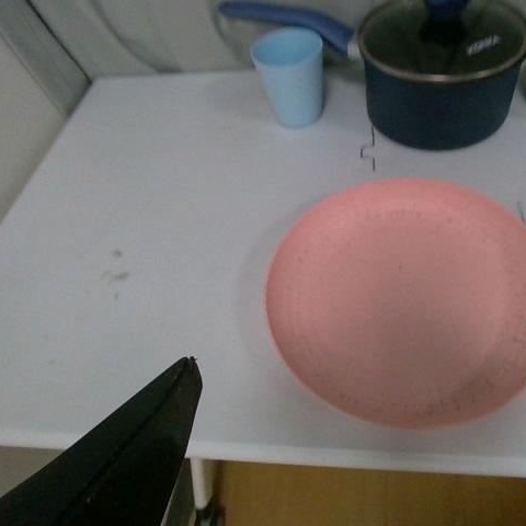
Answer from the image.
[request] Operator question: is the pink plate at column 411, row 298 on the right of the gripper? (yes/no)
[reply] yes
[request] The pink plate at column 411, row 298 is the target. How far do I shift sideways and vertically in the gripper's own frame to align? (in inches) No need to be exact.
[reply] 2 in to the right / 5 in down
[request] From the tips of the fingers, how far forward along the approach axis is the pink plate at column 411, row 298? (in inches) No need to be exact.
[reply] 9 in
